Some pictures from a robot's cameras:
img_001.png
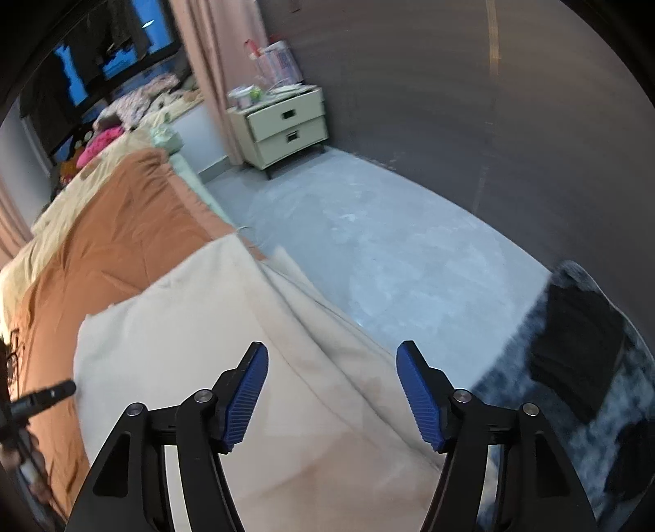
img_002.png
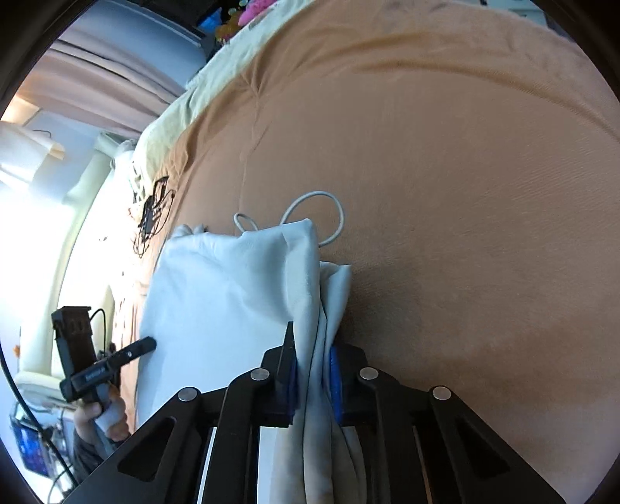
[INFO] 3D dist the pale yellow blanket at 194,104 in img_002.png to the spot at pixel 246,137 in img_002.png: 666 mm
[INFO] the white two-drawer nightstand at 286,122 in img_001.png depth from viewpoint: 1052 mm
